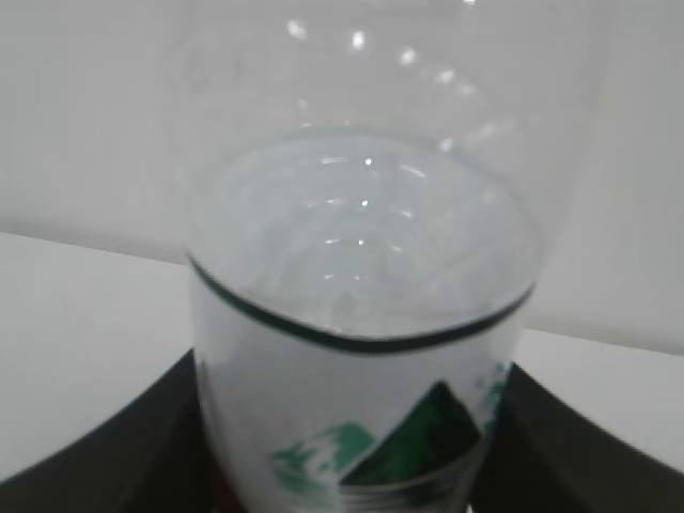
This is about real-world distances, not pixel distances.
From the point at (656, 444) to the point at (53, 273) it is 39 cm.
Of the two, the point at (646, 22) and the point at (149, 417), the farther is the point at (646, 22).
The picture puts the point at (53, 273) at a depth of 37 cm.
